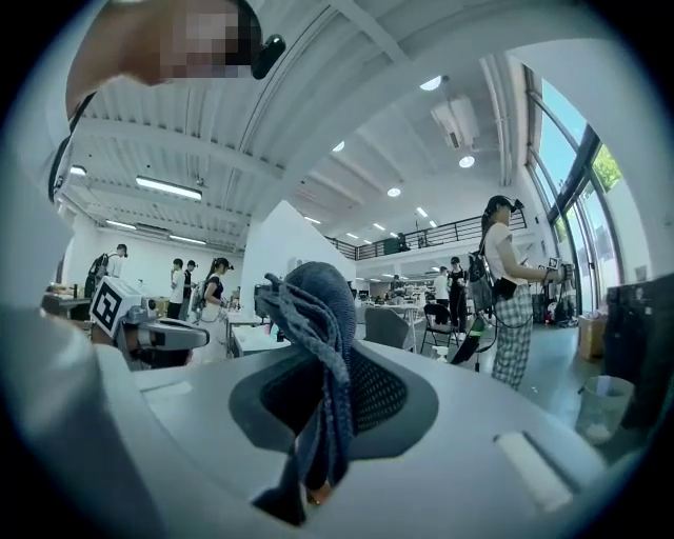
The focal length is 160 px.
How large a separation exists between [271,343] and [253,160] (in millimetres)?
2206

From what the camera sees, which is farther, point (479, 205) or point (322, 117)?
point (479, 205)

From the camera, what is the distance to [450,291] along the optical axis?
2758mm

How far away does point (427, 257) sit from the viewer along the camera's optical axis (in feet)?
19.297

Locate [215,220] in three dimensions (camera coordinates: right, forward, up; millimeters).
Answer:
(-3306, 3608, 1167)

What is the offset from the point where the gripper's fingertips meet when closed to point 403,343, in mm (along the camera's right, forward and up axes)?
(595, 1160, -660)

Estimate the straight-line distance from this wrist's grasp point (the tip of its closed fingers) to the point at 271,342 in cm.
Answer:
139.7

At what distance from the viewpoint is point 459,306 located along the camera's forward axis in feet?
8.550

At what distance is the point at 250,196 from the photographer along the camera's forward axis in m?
2.710

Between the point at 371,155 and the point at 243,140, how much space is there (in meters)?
5.186

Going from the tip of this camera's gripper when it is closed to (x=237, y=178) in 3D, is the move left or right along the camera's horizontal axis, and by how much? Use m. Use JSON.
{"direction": "left", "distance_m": 1.641}

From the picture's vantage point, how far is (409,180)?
6.393 m

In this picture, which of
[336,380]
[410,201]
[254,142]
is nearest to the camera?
[336,380]

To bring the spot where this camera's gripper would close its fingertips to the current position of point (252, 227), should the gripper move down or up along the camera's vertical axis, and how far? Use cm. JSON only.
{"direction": "up", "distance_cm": 86.7}

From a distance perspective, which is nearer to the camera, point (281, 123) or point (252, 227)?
point (281, 123)

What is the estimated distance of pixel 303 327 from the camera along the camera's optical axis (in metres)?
0.094

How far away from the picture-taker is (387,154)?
513.2 cm

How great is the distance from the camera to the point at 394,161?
17.861 ft

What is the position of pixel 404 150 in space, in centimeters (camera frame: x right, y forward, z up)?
(243.7, 479.4, 412.3)

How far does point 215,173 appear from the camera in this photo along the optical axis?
1986 millimetres

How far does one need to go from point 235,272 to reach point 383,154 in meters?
7.060

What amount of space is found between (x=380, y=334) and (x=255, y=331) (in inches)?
50.93

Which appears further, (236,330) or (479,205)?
(479,205)

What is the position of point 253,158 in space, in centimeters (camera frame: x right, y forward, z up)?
(-113.0, 175.7, 141.2)

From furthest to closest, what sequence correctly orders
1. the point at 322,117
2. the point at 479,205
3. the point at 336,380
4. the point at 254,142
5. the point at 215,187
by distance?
the point at 479,205 > the point at 215,187 > the point at 254,142 > the point at 322,117 > the point at 336,380

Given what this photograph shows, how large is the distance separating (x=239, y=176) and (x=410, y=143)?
215.32 inches

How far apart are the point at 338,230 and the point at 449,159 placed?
20.919 feet
